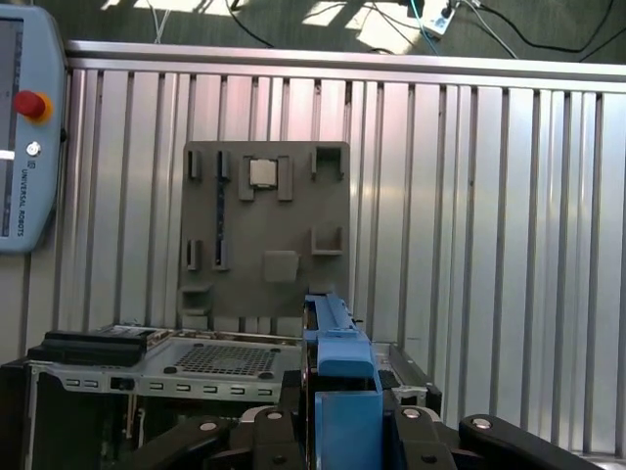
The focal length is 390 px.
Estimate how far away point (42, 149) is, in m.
0.458
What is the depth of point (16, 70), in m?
0.463
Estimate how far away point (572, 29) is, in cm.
135.2
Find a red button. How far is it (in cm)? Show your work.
Pixel: (29, 103)
Edges: (25, 116), (34, 93)
Apparent size = sqrt((34 - 25)**2 + (116 - 93)**2) = 25 px
True size ~ 2.8 cm
Distance from the camera = focal length * true size / apparent size = 390 * 2.8 / 25 = 43.7 cm
